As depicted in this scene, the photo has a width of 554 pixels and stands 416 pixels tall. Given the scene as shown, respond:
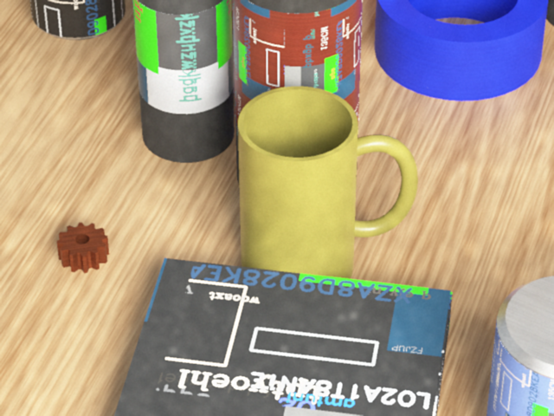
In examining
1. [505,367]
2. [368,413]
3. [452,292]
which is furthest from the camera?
[452,292]

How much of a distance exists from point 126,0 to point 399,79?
0.21 metres

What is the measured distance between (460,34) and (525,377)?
35.8 centimetres

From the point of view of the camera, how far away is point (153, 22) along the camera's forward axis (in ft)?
3.62

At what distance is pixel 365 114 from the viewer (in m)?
1.21

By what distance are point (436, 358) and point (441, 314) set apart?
3.5cm

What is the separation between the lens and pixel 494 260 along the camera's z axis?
1.10m

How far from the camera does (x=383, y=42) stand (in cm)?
122.8

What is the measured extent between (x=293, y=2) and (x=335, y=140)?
0.284 ft

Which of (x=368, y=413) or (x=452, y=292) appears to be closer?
(x=368, y=413)

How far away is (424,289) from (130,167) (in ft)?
0.75

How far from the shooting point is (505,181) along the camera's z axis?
1155mm

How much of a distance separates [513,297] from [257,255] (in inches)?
7.57

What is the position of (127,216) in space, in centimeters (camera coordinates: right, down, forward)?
(-9.2, 0.5, 113.1)

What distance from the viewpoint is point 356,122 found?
1.02m

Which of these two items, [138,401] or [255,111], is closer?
[138,401]

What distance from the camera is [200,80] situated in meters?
1.13

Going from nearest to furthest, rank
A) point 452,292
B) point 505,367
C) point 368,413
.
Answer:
1. point 505,367
2. point 368,413
3. point 452,292

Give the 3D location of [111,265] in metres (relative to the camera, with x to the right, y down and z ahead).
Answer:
(-0.099, 0.034, 1.098)

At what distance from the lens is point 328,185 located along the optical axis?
1018mm

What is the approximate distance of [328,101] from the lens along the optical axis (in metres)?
1.05

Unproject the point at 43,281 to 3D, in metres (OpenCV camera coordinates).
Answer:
(-0.138, 0.043, 1.088)

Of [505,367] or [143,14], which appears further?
[143,14]
